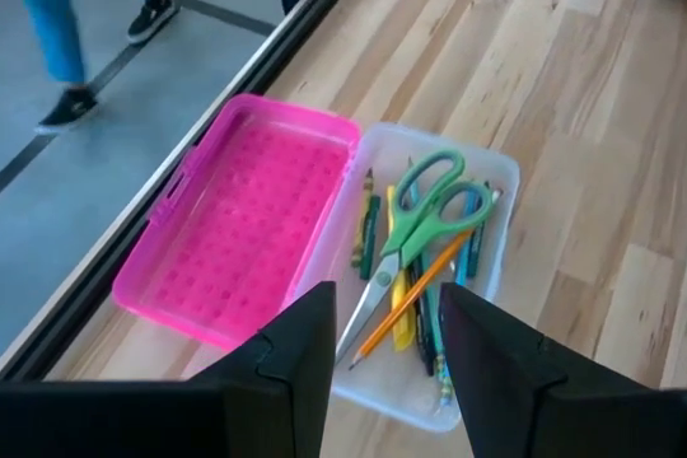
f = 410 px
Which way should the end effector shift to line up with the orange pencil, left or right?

Right.

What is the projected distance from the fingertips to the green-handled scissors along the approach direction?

21 cm.

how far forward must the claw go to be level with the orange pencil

20 cm.

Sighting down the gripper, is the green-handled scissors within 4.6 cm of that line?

No.

